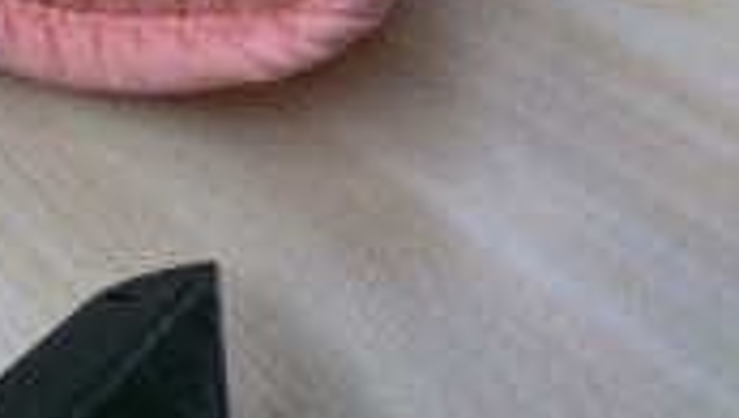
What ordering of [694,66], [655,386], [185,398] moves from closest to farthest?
[185,398], [655,386], [694,66]

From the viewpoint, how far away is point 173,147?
12.9cm

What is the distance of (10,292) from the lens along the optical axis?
4.72 inches

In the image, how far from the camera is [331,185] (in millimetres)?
123

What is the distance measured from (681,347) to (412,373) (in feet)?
0.105

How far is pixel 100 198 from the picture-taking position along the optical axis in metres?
0.125

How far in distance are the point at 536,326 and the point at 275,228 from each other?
0.035 meters

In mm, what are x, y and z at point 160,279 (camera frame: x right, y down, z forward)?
(-19, 7, 89)

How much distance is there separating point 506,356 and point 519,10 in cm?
5.3

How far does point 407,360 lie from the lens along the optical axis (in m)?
0.109

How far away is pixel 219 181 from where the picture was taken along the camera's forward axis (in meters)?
0.125

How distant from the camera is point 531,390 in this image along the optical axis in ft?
0.346

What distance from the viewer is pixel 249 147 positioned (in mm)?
127

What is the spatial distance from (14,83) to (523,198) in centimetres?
7.2

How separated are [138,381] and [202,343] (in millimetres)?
13

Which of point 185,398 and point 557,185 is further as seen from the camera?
point 557,185

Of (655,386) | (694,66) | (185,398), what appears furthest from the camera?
(694,66)

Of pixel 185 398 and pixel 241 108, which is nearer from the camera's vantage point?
pixel 185 398

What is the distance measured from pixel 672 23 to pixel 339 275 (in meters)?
0.060

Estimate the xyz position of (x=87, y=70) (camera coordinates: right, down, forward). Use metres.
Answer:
(-0.034, -0.017, 0.119)

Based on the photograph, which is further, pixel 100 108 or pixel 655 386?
pixel 100 108

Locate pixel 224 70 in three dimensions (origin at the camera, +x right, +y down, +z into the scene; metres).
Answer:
(-0.016, -0.016, 0.111)

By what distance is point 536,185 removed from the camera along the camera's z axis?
119 mm
